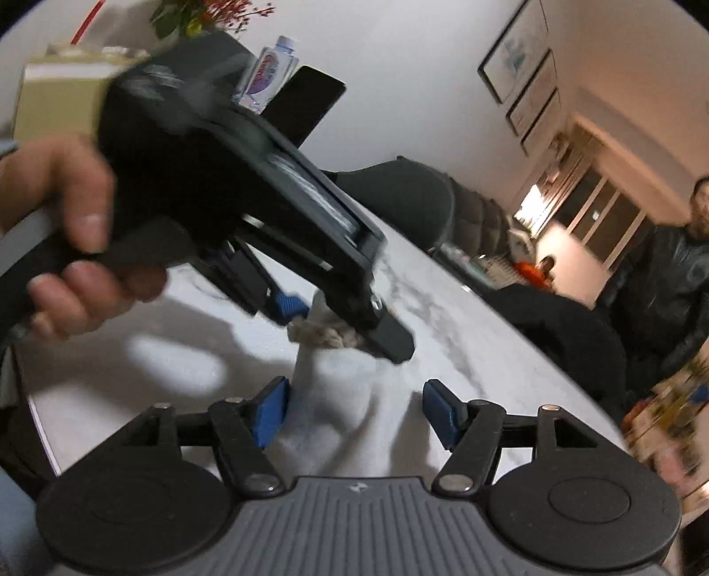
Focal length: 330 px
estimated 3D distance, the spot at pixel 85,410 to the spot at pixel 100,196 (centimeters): 11.0
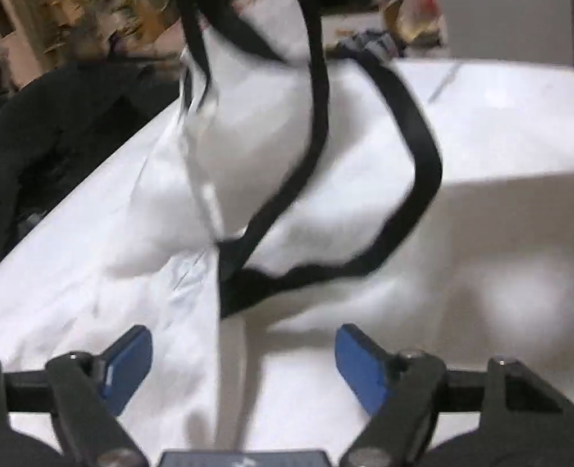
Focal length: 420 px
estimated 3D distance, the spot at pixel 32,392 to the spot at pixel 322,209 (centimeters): 22.6
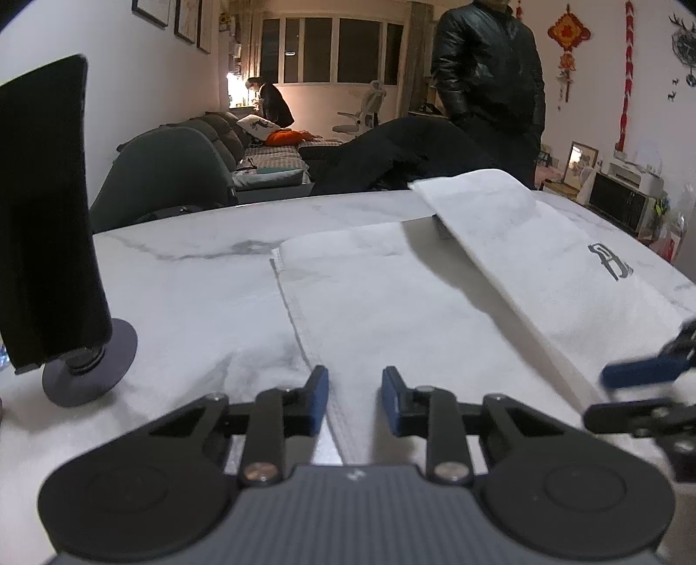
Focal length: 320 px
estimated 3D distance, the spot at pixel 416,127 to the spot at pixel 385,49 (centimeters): 444.4
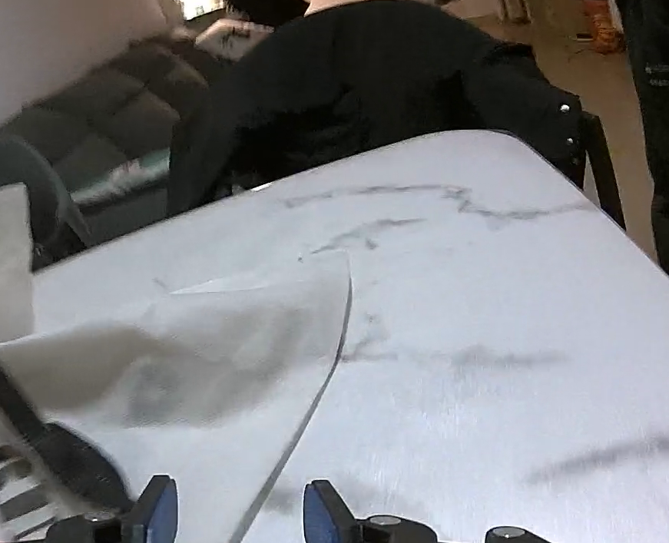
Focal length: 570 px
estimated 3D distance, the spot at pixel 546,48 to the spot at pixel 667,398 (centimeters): 386.2
